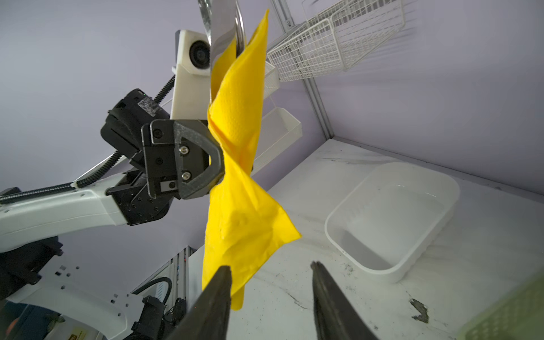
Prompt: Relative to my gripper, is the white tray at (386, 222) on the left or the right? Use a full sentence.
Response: To reach the white tray at (386, 222), the hand has to go right.

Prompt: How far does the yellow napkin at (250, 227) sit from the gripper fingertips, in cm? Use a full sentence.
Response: The distance separating the yellow napkin at (250, 227) from the fingertips is 3 cm.

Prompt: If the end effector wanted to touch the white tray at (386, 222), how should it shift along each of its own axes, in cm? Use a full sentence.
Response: The fingertips will meet the white tray at (386, 222) after a gripper-frame move of 27 cm right, 21 cm down and 26 cm forward.

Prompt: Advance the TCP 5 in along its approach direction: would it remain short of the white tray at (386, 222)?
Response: yes

